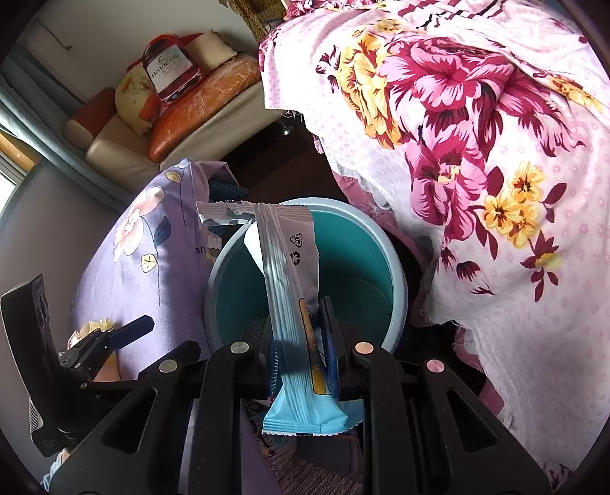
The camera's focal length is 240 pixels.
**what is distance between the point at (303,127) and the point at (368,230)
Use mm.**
about 1019 millimeters

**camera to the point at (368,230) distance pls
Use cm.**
about 23.2 centimeters

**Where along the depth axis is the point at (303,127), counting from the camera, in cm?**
about 106.9 centimeters

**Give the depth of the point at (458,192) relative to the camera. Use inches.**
about 5.0 inches

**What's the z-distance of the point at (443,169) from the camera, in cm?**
about 14.6 centimeters

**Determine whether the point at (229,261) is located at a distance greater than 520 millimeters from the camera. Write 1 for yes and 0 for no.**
0

